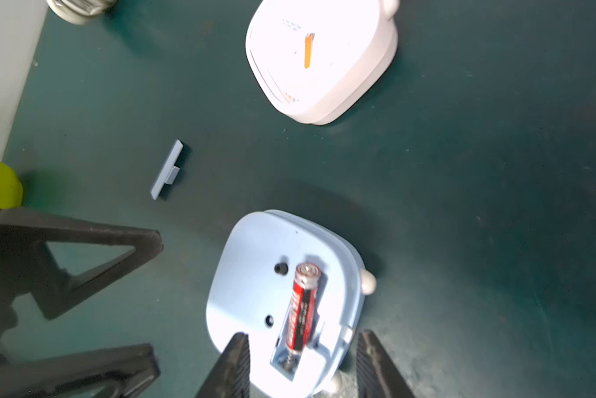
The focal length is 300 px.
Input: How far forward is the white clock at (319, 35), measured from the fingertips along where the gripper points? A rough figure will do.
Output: 0.15 m
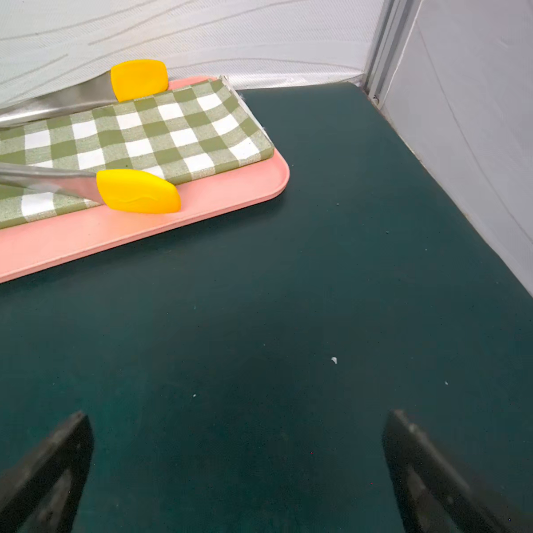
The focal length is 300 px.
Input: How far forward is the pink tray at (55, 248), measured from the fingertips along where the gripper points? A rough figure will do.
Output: 0.16 m
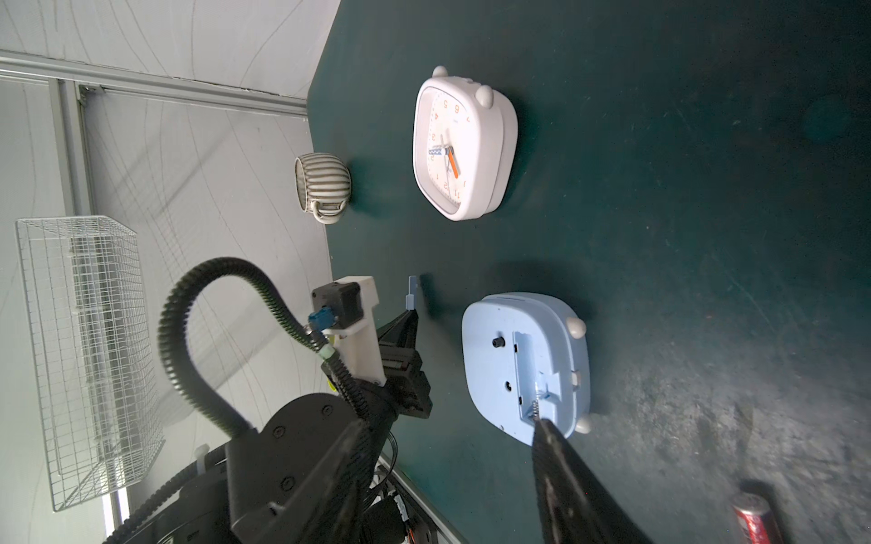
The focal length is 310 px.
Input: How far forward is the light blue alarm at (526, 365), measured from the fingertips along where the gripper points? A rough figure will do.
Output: 0.09 m
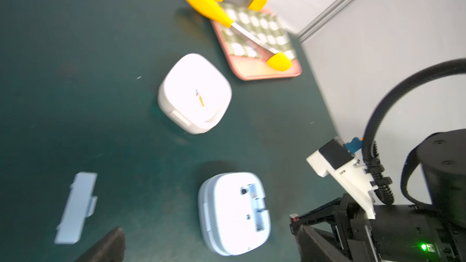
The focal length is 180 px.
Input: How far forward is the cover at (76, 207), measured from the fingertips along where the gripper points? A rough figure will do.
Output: 0.05 m
